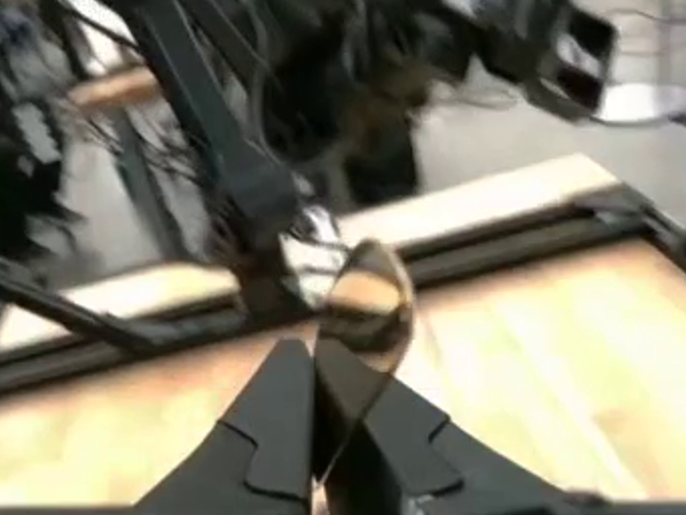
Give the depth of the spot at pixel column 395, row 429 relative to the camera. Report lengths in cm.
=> Around 7.5 cm
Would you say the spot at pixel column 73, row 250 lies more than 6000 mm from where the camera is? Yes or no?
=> No
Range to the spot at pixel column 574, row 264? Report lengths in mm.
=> Around 659 mm
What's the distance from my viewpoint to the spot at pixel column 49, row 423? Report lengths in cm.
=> Around 59.9 cm
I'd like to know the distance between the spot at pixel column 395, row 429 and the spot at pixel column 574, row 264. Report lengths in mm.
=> Around 621 mm
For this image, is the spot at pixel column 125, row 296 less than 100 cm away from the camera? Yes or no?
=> Yes
